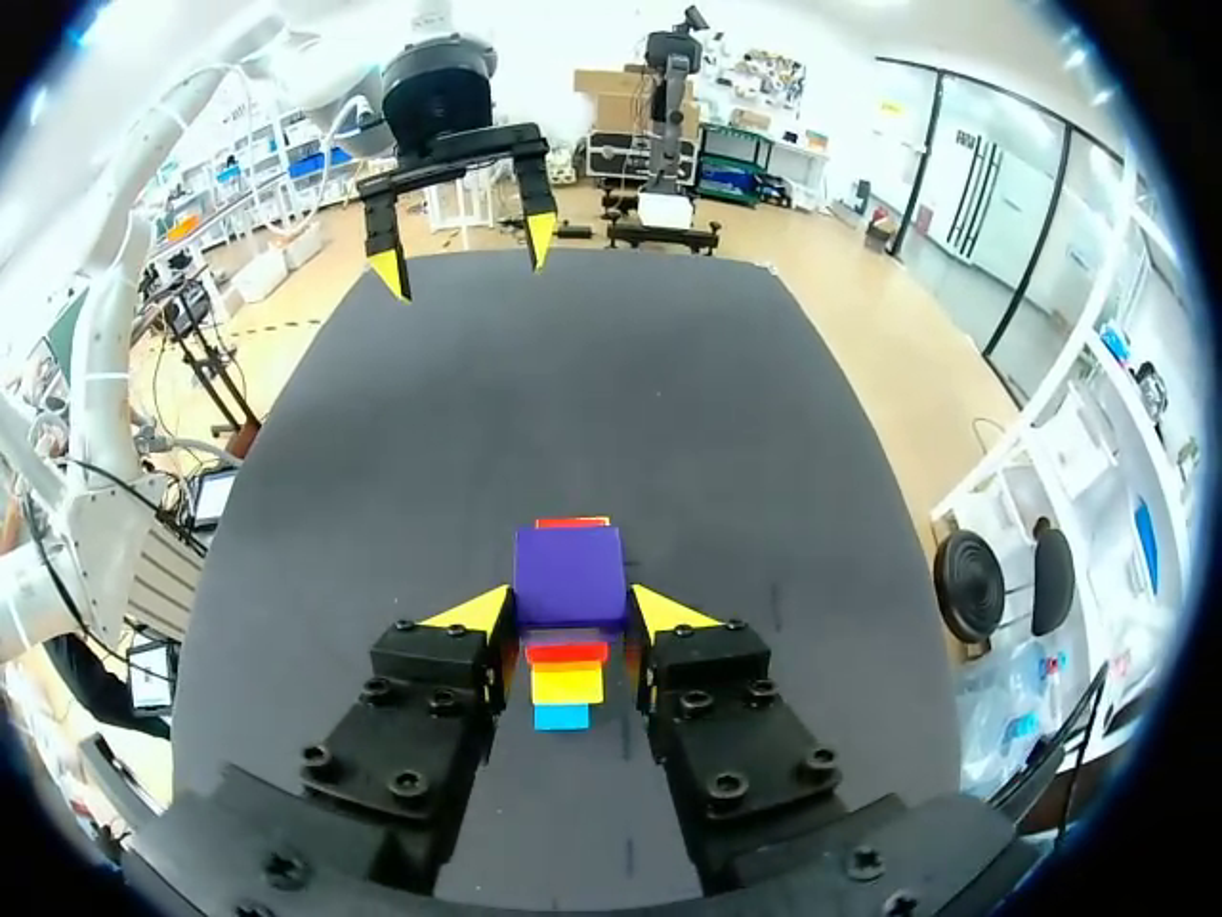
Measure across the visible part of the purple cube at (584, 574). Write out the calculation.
Physical size ≈ 2.9 cm
Opposite edges: (514, 573), (625, 575)
Apparent size = sqrt((625 - 514)^2 + (575 - 573)^2) = 111 px
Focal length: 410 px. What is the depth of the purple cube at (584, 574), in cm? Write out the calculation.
Distance from the camera = focal length * physical size / apparent size = 410 * 2.9 / 111 = 10.7 cm
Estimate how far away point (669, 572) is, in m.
0.273
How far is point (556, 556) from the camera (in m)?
0.106
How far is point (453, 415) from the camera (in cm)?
35.8
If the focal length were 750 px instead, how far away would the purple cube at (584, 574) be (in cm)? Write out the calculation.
Distance from the camera = focal length * physical size / apparent size = 750 * 2.9 / 111 = 19.6 cm
